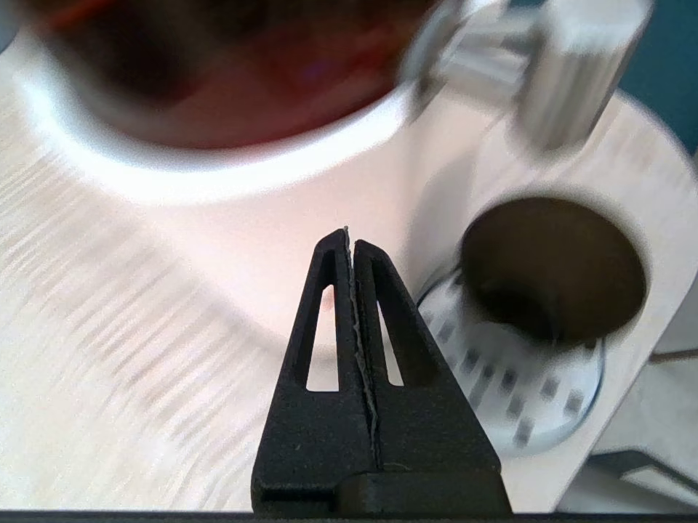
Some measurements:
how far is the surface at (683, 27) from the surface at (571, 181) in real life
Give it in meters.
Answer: 0.669
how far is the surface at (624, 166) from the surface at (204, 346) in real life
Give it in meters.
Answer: 0.368
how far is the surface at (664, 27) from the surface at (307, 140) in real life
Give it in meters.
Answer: 0.949
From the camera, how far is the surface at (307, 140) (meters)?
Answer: 0.158
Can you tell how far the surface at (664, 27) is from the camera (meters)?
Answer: 0.853
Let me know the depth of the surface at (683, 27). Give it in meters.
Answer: 0.848
